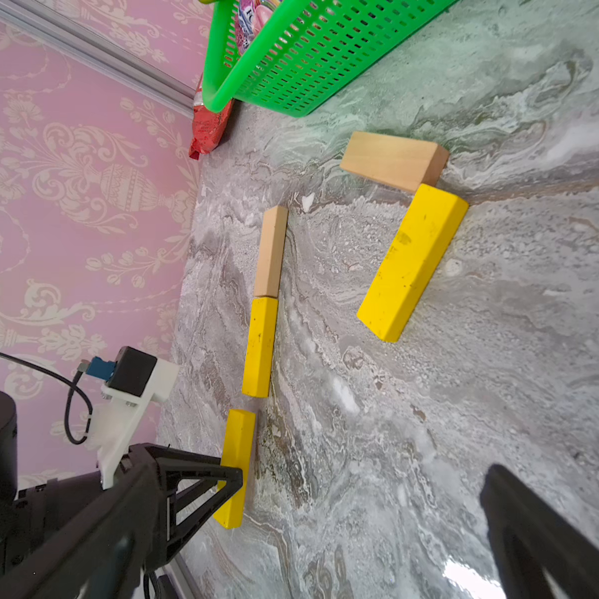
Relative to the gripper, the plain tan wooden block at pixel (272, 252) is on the left.
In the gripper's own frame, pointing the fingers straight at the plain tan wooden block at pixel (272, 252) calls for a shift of 1.8 in left and 1.2 in down.
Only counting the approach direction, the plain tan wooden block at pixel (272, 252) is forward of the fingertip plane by 10.4 in.
